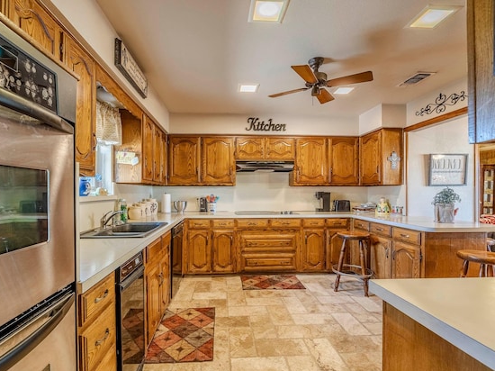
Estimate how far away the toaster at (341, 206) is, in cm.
454.7
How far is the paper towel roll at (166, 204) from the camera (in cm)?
426.6
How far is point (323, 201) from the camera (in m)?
4.551
